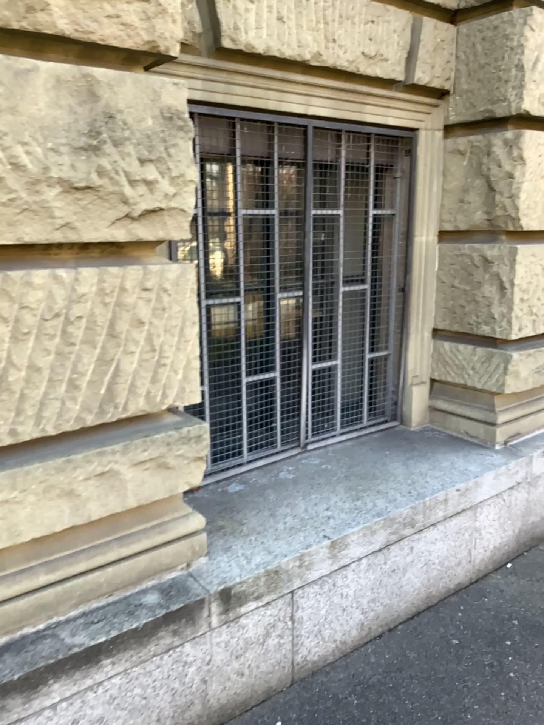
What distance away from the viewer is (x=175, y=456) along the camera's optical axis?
72.8 inches

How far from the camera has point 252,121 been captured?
2494mm

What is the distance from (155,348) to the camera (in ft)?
5.90

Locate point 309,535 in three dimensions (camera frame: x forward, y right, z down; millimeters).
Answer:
(2191, 137, 653)

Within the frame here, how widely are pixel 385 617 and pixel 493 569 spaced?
751 millimetres

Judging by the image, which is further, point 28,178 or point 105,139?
point 105,139

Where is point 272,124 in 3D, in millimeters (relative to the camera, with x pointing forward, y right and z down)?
(2566, 5, -973)

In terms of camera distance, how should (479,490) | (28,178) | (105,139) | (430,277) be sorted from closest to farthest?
(28,178), (105,139), (479,490), (430,277)

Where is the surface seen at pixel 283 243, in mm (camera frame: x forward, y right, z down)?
(2734, 56, -501)

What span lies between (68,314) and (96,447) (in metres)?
0.39

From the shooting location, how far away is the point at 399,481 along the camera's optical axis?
266 centimetres

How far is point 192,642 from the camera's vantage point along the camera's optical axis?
188 cm

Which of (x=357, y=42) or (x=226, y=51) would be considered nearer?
(x=226, y=51)

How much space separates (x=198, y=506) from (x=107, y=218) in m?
1.25

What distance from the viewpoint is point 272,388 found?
2840 mm

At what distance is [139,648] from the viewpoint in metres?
1.76

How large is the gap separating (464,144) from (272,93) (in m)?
1.06

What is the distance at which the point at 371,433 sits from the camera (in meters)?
3.23

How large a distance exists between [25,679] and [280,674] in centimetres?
92

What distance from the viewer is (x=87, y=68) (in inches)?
62.5

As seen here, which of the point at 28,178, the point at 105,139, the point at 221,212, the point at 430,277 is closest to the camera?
the point at 28,178

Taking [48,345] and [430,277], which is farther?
[430,277]

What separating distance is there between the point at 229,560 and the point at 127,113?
55.6 inches
